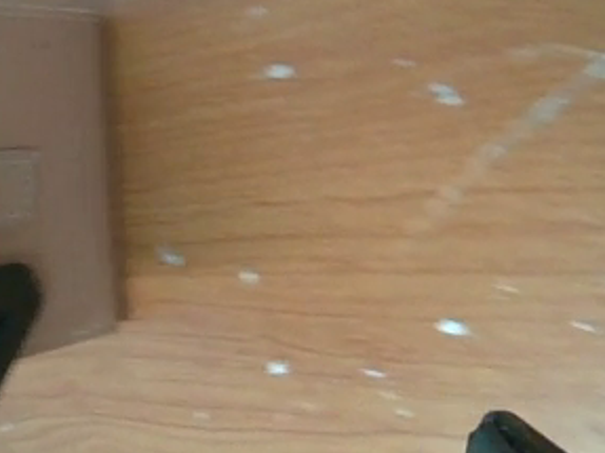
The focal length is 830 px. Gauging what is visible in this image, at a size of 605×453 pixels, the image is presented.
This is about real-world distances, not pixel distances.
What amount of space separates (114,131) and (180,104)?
3.3 cm

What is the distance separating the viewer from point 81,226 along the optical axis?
263mm

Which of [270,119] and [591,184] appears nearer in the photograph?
[591,184]

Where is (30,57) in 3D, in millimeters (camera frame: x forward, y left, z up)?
(242, 83, 51)

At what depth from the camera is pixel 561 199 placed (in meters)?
0.185

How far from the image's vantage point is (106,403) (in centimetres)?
29.3

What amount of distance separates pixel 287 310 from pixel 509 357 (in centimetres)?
6.3

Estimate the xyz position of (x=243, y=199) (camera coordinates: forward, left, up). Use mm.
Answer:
(239, 17, 8)

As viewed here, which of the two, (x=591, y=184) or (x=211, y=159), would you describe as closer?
(x=591, y=184)

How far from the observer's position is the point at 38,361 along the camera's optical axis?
314 millimetres

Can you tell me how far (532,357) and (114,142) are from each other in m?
0.146

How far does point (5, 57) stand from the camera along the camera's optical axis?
23.5 cm

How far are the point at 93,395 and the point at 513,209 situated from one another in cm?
17.3

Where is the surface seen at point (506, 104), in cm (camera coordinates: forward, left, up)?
(18.8, -4.5, 2.7)

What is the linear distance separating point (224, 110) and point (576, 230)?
0.335ft

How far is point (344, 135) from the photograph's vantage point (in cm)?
21.5

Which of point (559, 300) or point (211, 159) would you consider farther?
point (211, 159)

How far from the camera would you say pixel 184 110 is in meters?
0.247

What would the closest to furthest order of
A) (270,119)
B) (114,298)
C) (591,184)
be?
(591,184) → (270,119) → (114,298)

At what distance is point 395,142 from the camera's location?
0.207 meters

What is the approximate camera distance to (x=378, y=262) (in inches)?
8.47

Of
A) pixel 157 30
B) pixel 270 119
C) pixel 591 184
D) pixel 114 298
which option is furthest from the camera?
pixel 114 298
